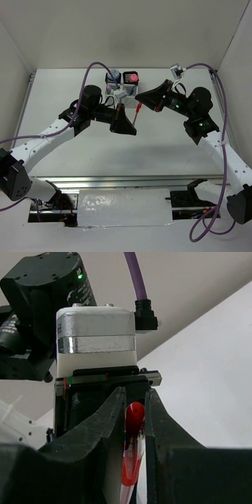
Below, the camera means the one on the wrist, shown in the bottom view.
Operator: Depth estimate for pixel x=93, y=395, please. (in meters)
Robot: Around 0.205 meters.
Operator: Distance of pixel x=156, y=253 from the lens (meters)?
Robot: Around 0.754 meters.
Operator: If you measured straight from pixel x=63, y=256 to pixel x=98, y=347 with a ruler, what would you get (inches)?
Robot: Approximately 4.6 inches.
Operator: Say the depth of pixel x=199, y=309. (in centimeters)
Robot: Close to 86.9 centimeters.
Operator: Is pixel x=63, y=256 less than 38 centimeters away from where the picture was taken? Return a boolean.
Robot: true
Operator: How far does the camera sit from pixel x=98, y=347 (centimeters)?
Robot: Maybe 17.2 centimeters.
